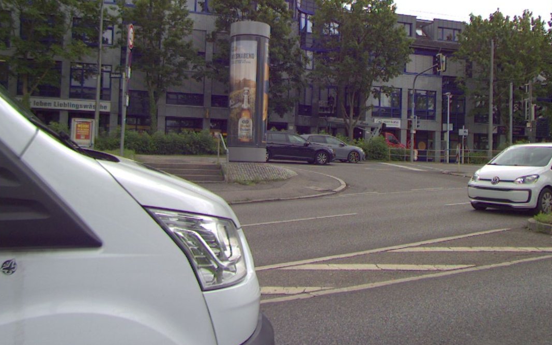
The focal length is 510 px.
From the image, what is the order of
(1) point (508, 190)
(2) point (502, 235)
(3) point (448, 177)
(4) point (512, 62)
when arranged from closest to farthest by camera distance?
(2) point (502, 235) → (1) point (508, 190) → (3) point (448, 177) → (4) point (512, 62)

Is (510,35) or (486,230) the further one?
(510,35)

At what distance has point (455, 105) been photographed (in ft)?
172

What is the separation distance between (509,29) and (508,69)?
3.80 m

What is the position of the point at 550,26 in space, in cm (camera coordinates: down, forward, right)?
(-1399, 5045, 2723)

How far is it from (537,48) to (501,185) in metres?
42.8

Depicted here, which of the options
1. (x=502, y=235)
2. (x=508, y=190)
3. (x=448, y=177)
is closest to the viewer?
(x=502, y=235)

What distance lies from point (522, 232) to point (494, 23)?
4264 centimetres

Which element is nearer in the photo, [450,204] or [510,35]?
[450,204]

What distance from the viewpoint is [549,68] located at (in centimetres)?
4669

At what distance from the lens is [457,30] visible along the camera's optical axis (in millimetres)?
46997

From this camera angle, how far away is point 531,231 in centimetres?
803

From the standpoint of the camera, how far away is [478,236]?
7.68 metres

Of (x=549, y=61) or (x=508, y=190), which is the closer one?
(x=508, y=190)

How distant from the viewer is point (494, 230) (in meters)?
8.07

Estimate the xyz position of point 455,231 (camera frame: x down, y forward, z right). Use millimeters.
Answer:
(865, 8026, 2756)

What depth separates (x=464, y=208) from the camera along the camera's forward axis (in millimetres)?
11123

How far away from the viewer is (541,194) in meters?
10.7

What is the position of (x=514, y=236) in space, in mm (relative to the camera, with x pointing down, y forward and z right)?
(894, 7776, 3536)

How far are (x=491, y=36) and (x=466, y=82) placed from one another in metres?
5.46

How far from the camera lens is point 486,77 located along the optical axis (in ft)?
167

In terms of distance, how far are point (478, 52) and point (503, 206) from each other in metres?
38.9

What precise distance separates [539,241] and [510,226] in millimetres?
1035
